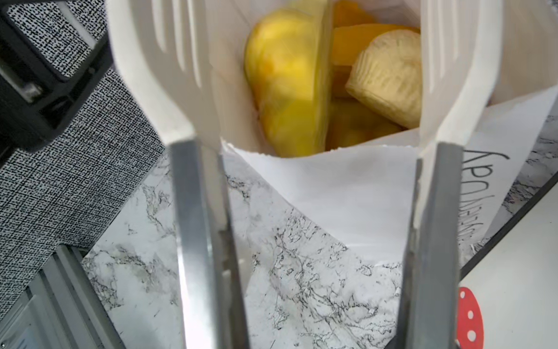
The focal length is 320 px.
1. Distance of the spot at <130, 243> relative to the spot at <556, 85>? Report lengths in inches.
21.4 in
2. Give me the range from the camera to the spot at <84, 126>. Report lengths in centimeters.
53.5 cm
